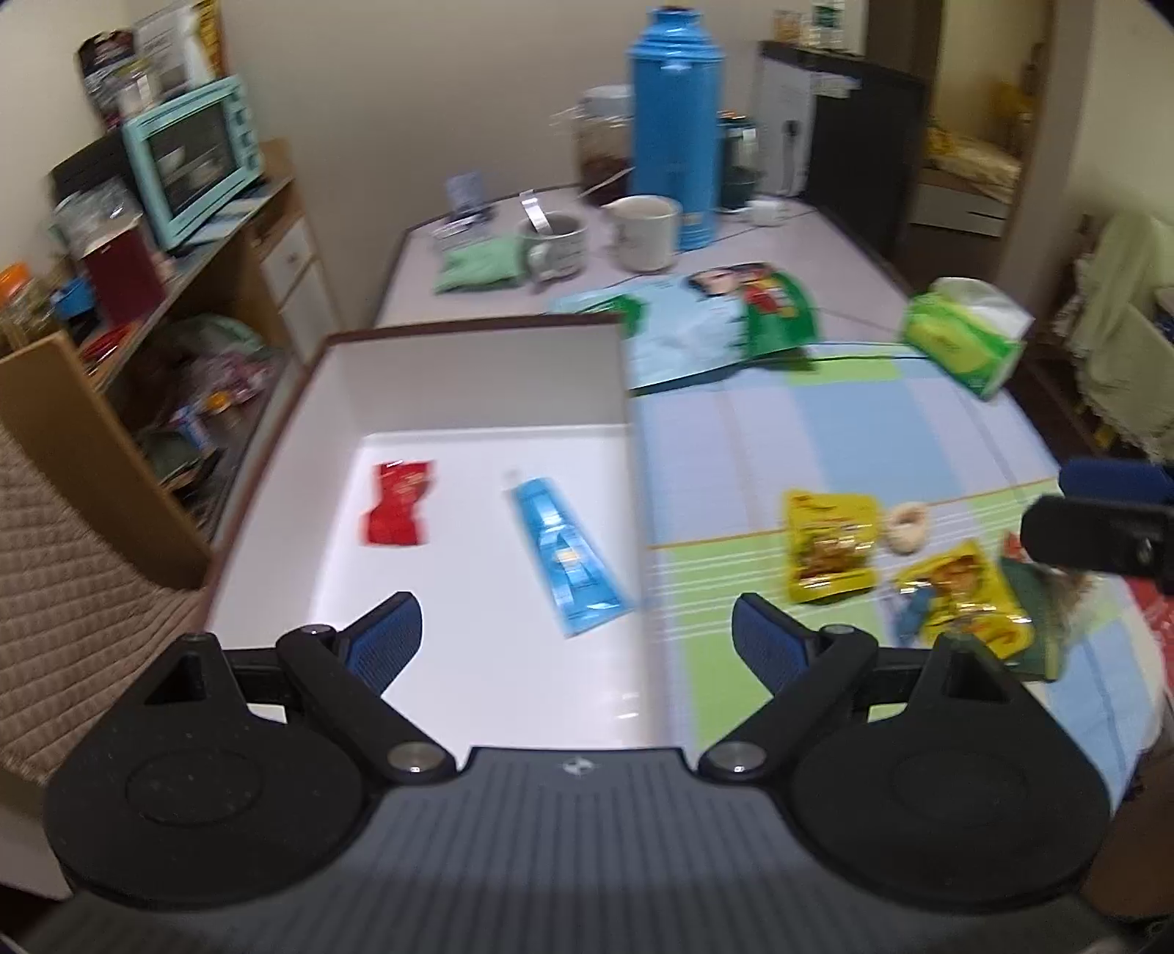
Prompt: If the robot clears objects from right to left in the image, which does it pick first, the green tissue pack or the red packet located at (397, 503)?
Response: The green tissue pack

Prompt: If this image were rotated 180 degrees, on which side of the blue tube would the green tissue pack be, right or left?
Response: Left

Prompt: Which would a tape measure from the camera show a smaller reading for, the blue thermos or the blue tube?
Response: The blue tube

